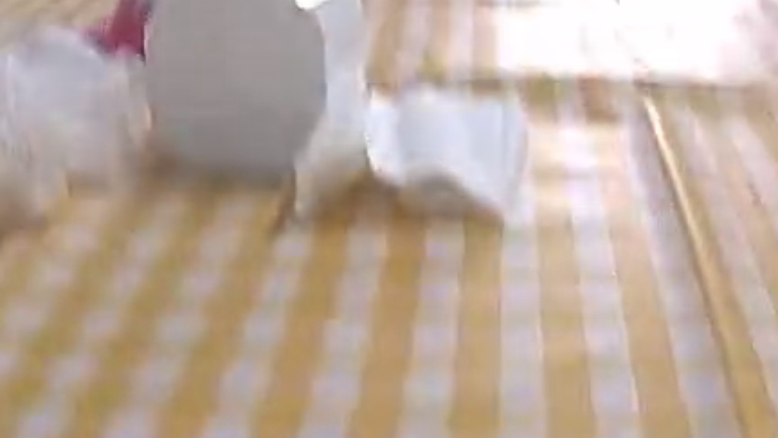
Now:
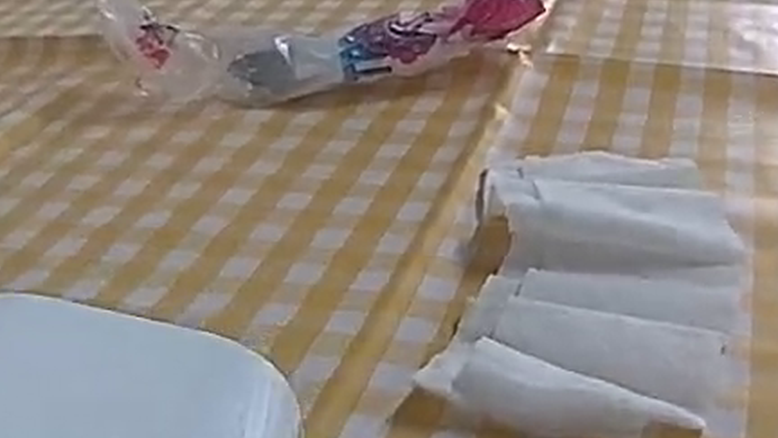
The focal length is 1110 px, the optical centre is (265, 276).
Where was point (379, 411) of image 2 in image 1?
out of view
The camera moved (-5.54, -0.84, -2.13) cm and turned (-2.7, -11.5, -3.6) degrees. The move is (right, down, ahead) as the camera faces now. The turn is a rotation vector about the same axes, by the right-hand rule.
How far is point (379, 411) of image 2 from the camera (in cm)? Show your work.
Match in image 1: out of view, so can't triangulate
Depth by eye ≈ 27.9 cm
